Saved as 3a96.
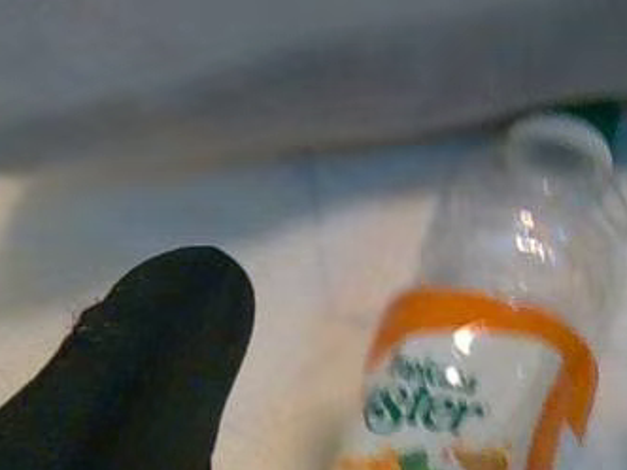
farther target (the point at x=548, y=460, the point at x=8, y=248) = point at x=8, y=248
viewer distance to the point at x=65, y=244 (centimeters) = 26
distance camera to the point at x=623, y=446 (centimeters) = 18
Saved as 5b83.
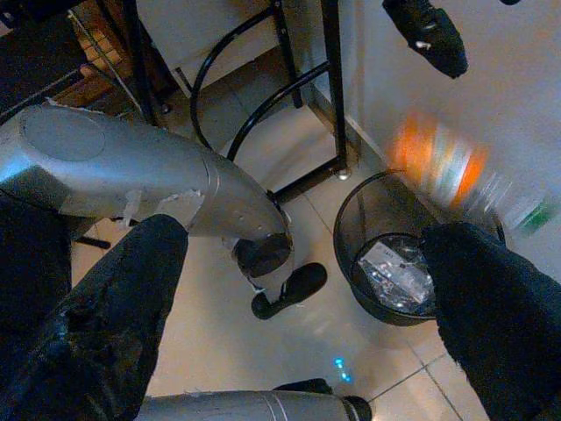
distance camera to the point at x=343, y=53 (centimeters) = 73
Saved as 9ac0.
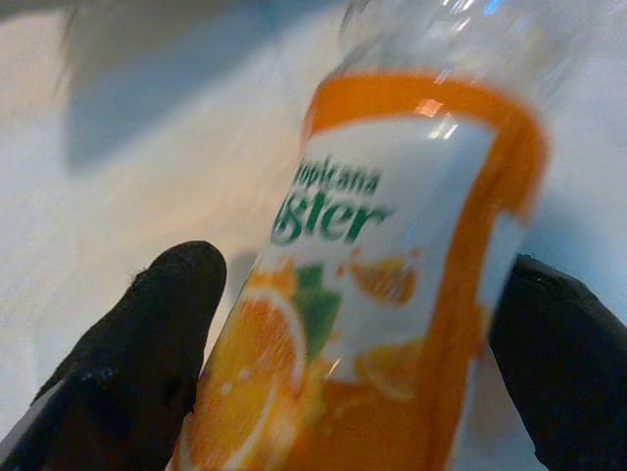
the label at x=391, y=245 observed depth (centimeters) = 7
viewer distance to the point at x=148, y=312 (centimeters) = 7
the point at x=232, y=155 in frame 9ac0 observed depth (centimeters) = 14
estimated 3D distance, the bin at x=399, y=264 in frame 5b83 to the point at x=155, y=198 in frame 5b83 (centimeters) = 58
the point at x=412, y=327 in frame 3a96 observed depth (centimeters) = 18
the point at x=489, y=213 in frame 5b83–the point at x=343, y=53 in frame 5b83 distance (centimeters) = 42
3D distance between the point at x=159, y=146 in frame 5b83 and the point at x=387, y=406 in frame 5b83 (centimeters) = 64
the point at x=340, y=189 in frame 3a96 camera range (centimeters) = 24
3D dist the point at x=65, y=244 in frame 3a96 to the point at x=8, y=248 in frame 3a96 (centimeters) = 2
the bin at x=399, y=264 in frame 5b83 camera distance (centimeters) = 73
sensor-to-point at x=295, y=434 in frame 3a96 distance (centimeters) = 21
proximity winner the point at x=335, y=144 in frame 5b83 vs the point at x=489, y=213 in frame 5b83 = point at x=489, y=213 in frame 5b83
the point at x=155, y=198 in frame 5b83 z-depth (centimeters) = 28
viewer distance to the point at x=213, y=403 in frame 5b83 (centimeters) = 28
